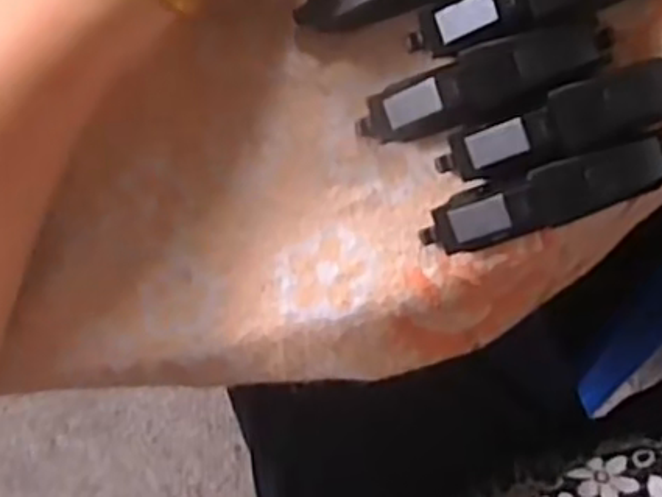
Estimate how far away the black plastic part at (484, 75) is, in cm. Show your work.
Edge pixels: (357, 123), (609, 51)
Real size ≈ 8.1 cm
Size in the image = √((609 - 357)² + (123 - 51)²) = 262 px
Focal length ≈ 880 px
Depth = focal length · real size / size in the image = 880 · 8.1 / 262 = 27.2 cm
